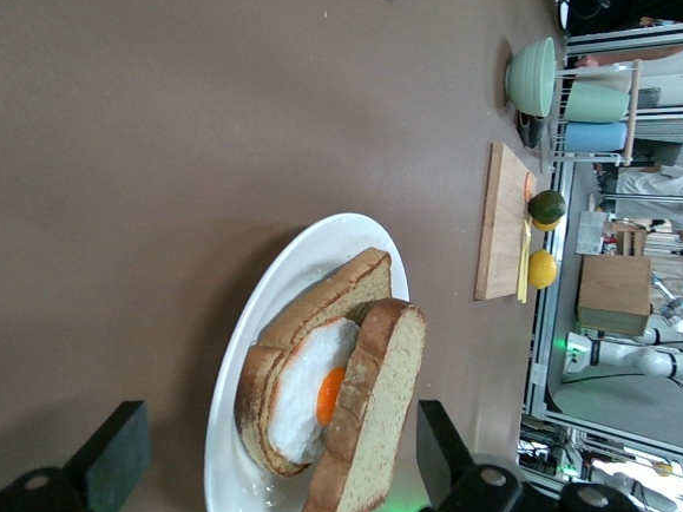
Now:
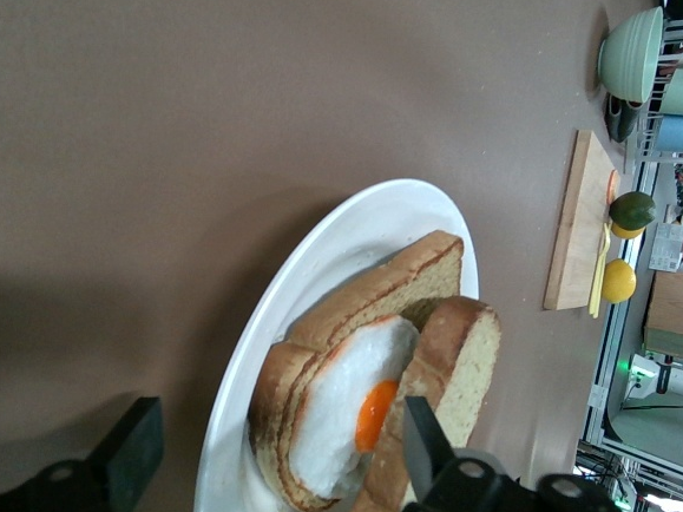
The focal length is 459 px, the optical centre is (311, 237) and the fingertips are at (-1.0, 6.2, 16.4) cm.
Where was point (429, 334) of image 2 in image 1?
[366, 329]
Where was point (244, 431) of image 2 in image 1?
[233, 414]
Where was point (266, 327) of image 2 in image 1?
[245, 334]
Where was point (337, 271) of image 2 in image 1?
[295, 287]
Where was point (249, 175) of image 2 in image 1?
[225, 221]
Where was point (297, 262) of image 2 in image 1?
[266, 284]
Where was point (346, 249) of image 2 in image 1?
[300, 269]
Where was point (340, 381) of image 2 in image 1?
[302, 370]
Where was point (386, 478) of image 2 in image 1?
[341, 439]
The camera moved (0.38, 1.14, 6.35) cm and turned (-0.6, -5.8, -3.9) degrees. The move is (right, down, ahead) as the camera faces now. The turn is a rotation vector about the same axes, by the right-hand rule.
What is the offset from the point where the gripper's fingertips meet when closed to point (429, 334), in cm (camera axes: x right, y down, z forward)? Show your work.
In image 1: (366, 329)
Lens distortion: small
Without the rotation = (366, 329) rotated by (0.6, 5.8, 3.9) degrees = (407, 331)
Shift in x = 407 - 429 = -22 px
Pixels from centre = 407 - 311 = 96 px
Depth = (focal length · move right - pixels from centre · move ahead) / shift = (459 · 0.38 - 96 · 6.35) / (-22) = (174.42 - 609.6) / (-22) = -435.18 / (-22) = 19.8 cm
Right of the camera = (x - centre x) · depth / focal length = (429 - 311) · 19.8 / 459 = 5.1 cm
Down from the camera = (y - centre y) · depth / focal length = (334 - 237) · 19.8 / 459 = 4.2 cm
Offset = (right, down, depth) - fingertips = (5.1, 4.2, 19.8) - (-1.0, 6.2, 16.4) = (6.1, -2.0, 3.4) cm
Would closing now pinch that exact spot? no
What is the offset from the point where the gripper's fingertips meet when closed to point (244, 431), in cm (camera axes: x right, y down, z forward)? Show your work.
In image 1: (233, 414)
Lens distortion: small
Without the rotation = (233, 414) rotated by (0.6, 5.8, 3.9) degrees = (269, 402)
Shift in y = 402 - 431 = -29 px
Pixels from centre = 402 - 237 = 165 px
Depth = (focal length · move down - pixels from centre · move ahead) / shift = (459 · 1.14 - 165 · 6.35) / (-29) = (523.26 - 1047.75) / (-29) = -524.49 / (-29) = 18.1 cm
Right of the camera = (x - centre x) · depth / focal length = (244 - 311) · 18.1 / 459 = -2.6 cm
Down from the camera = (y - centre y) · depth / focal length = (431 - 237) · 18.1 / 459 = 7.7 cm
Offset = (right, down, depth) - fingertips = (-2.6, 7.7, 18.1) - (-1.0, 6.2, 16.4) = (-1.6, 1.5, 1.7) cm
Would closing now pinch that exact spot? no
